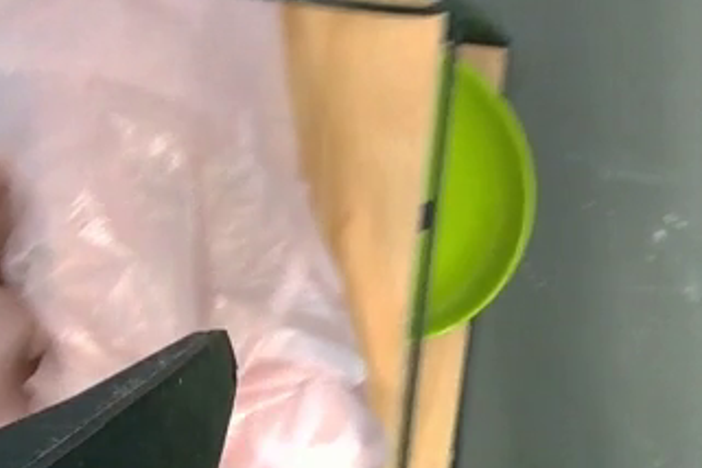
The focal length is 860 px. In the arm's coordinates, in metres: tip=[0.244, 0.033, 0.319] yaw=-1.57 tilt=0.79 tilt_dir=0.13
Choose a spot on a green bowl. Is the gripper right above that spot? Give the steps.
Green bowl: pixel (486, 195)
Where the gripper would land: (552, 226)
Offset right in the picture ~ -0.031 m
Offset up in the picture ~ 0.017 m
Picture right, in the arm's axes = (cos(yaw), sin(yaw)) = (cos(-1.57), sin(-1.57)) = (0.001, -1.000)
Picture up, in the arm's axes = (-sin(yaw), cos(yaw)) = (1.000, 0.001)
Move = offset right * picture right + offset up * picture up = -0.031 * (0.001, -1.000) + 0.017 * (1.000, 0.001) = (0.017, 0.031) m
Target = tip + move = (0.244, 0.033) + (0.017, 0.031) = (0.261, 0.064) m
Length of the move = sqrt(0.017**2 + 0.031**2) = 0.035 m
Lined up (within 0.02 m)? 0.035 >= 0.02, so no
